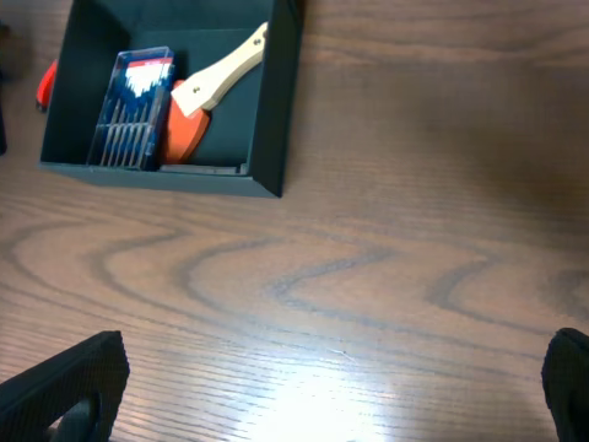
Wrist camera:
Checking: how far is the point at [341, 404] from my camera right now in centimetres?
33.1
Find the depth of the point at [535, 343]. Answer in centimetres.
30.5
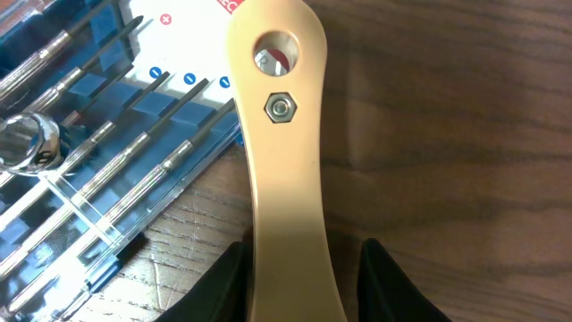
Checking: how far is the point at [240, 153] from my camera right now in centimetres?
10.2
Find the depth of the point at [460, 154]. Answer in centimetres.
11.0
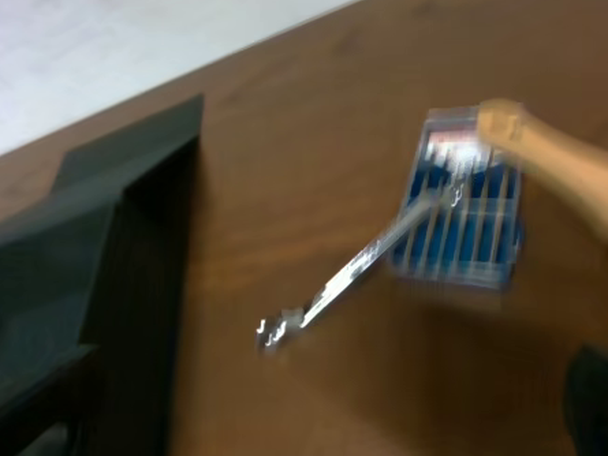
Checking: how far is the point at [190, 279] from my camera right now in centimetres?
34.4
Find the depth of the point at [197, 127]. Answer in centimetres.
46.9
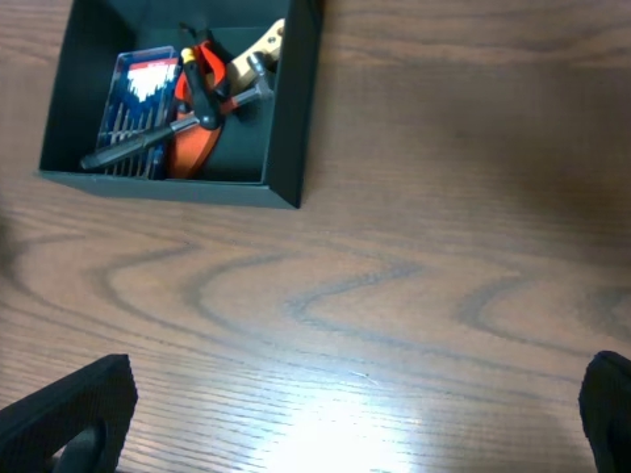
Checking: how far is the point at [392, 133] from my camera right now in centimetres?
36.4
Find the depth of the point at [57, 154]. Answer in centimetres.
35.9
